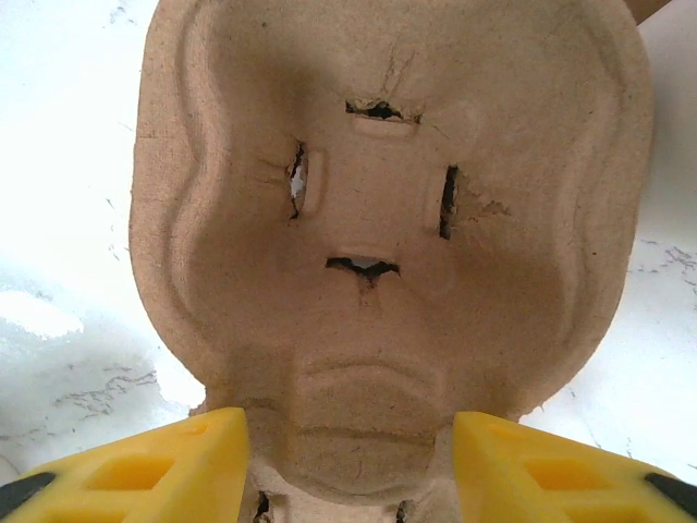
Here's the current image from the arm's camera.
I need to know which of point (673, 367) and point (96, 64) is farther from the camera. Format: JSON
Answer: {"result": "point (673, 367)"}
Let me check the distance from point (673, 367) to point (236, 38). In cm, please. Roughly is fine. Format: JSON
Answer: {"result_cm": 21}
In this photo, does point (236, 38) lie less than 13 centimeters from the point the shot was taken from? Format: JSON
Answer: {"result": true}
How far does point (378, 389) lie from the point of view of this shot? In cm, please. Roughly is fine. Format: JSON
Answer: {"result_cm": 9}
